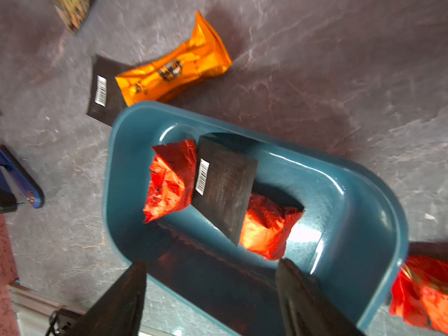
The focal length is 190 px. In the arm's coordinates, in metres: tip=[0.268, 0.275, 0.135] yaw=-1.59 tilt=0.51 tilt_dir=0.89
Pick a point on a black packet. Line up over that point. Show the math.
Black packet: at (226, 169)
Going straight down, the gripper lands at: (245, 214)
Error right in the image: about -0.022 m
Error up in the image: about 0.034 m
Image right, in the arm's axes = (cos(yaw), sin(yaw)) = (cos(-1.59), sin(-1.59)) = (-0.019, -1.000)
Image up, in the arm's axes = (-sin(yaw), cos(yaw)) = (1.000, -0.019)
Move = error right * image right + error up * image up = -0.022 * (-0.019, -1.000) + 0.034 * (1.000, -0.019) = (0.034, 0.021) m
Target = tip + move = (0.268, 0.275) + (0.034, 0.021) = (0.302, 0.296) m
Length of the move = sqrt(0.034^2 + 0.021^2) = 0.040 m
Lined up before the move (within 0.02 m)? 0.040 >= 0.02, so no
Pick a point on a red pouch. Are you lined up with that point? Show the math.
Red pouch: at (172, 168)
Going straight down, the gripper lands at: (245, 214)
Error right in the image: about -0.073 m
Error up in the image: about 0.033 m
Image right, in the arm's axes = (cos(yaw), sin(yaw)) = (cos(-1.59), sin(-1.59)) = (-0.019, -1.000)
Image up, in the arm's axes = (-sin(yaw), cos(yaw)) = (1.000, -0.019)
Move = error right * image right + error up * image up = -0.073 * (-0.019, -1.000) + 0.033 * (1.000, -0.019) = (0.034, 0.072) m
Target = tip + move = (0.268, 0.275) + (0.034, 0.072) = (0.302, 0.347) m
Length of the move = sqrt(0.034^2 + 0.072^2) = 0.080 m
Lined up (within 0.02 m)? 0.080 >= 0.02, so no
